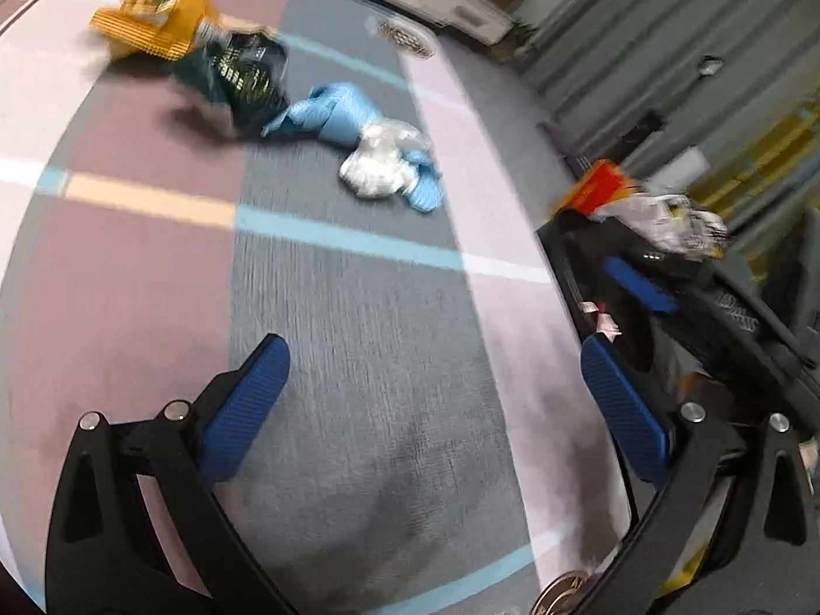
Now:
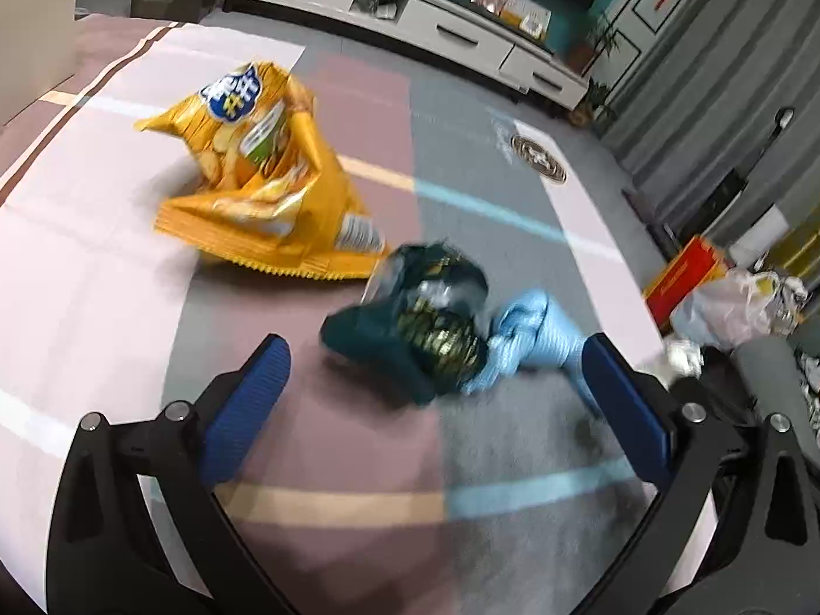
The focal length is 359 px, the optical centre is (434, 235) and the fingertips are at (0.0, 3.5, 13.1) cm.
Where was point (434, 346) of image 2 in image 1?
[234, 77]
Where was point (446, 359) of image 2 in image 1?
[242, 88]
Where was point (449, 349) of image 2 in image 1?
[245, 83]
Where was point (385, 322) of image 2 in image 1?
[203, 59]
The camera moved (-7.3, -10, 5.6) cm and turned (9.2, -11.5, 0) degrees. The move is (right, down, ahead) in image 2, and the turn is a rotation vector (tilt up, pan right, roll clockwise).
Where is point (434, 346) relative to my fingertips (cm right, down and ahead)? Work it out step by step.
Match in image 1: (234, 77)
Lens distortion: too large to triangulate
Depth by eye ≈ 13.2 cm
Right of the camera = (x - centre x) * depth / focal length = (434 - 434) * 13.2 / 359 = 0.0 cm
Down from the camera = (y - centre y) * depth / focal length = (346 - 235) * 13.2 / 359 = 4.1 cm
From the fingertips = (right, down, depth) - fingertips = (0.0, 4.1, 13.2) - (0.0, 3.5, 13.1) = (0.0, 0.6, 0.1) cm
Between the fingers? yes
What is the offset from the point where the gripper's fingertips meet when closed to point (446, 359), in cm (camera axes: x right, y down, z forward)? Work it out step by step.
Match in image 1: (242, 88)
Lens distortion: too large to triangulate
Depth by eye ≈ 13.4 cm
Right of the camera ≈ 0.5 cm
Down from the camera ≈ 4.8 cm
From the fingertips = (right, down, depth) - fingertips = (0.5, 4.8, 13.4) - (0.0, 3.5, 13.1) = (0.5, 1.3, 0.3) cm
Between the fingers? maybe
